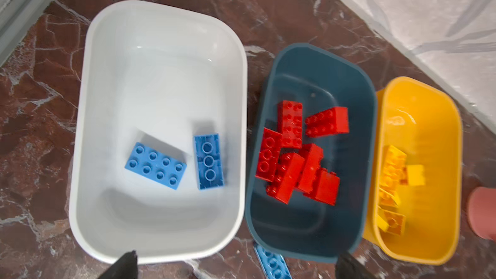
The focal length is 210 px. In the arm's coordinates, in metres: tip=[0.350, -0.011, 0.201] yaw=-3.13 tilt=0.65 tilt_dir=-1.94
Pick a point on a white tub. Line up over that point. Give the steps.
White tub: pixel (83, 119)
Where the gripper would land: (193, 205)
Error right in the picture ≈ -0.108 m
Error up in the picture ≈ 0.084 m
Picture right, in the arm's axes = (cos(yaw), sin(yaw)) = (cos(-3.13), sin(-3.13)) = (-1.000, -0.012)
Picture up, in the arm's axes = (-sin(yaw), cos(yaw)) = (0.012, -1.000)
Move = error right × picture right + error up × picture up = -0.108 × (-1.000, -0.012) + 0.084 × (0.012, -1.000) = (0.109, -0.083) m
Target = tip + move = (0.350, -0.011) + (0.109, -0.083) = (0.459, -0.094) m
Distance to move = √(0.109² + (-0.083)²) = 0.137 m
Lined up to begin with (within 0.02 m)? 0.137 ≥ 0.02, so no
